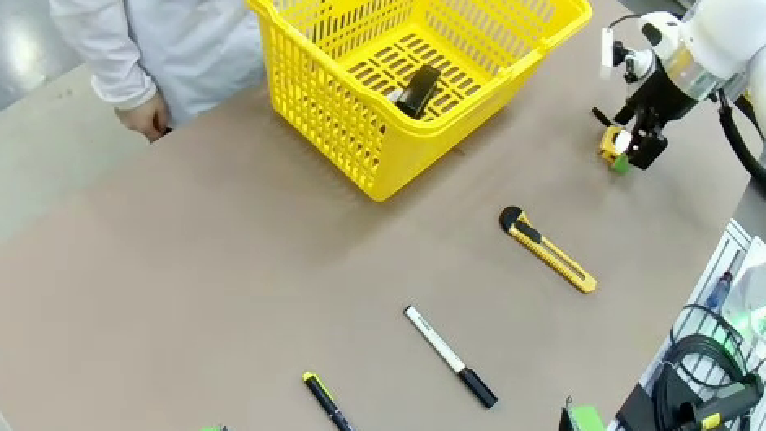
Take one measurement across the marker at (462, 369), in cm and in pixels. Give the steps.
Real size: about 13.7 cm
Edge pixels: (407, 306), (492, 404)
Size in the image = sqrt((492 - 407)^2 + (404 - 306)^2) = 130 px
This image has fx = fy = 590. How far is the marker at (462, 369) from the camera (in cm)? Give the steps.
Depth = focal length * real size / size in the image = 590 * 13.7 / 130 = 62.2 cm
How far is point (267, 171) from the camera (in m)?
0.67
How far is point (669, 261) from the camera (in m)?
0.72
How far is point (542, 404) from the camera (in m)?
0.60
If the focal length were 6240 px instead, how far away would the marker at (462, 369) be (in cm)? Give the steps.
Depth = focal length * real size / size in the image = 6240 * 13.7 / 130 = 657.6 cm
